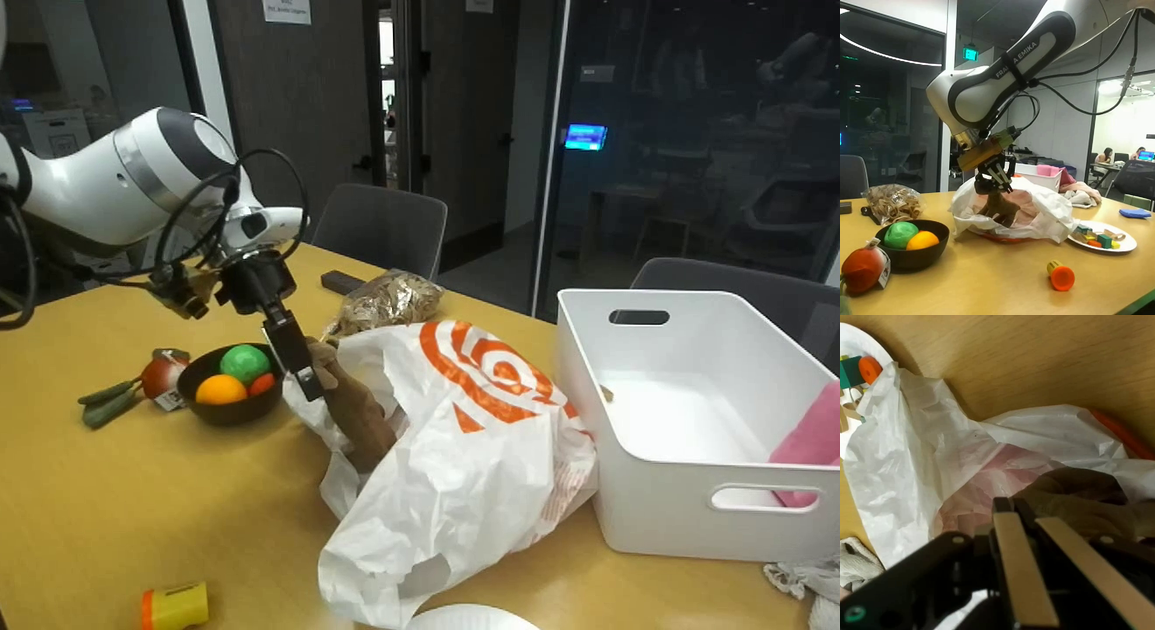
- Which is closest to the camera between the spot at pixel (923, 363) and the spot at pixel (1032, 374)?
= spot at pixel (1032, 374)
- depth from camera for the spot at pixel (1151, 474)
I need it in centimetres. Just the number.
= 24.2
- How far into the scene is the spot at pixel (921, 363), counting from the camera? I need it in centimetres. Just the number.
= 35.0
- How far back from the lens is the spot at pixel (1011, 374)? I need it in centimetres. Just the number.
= 30.8
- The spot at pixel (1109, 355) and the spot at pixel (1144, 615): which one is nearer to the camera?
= spot at pixel (1144, 615)
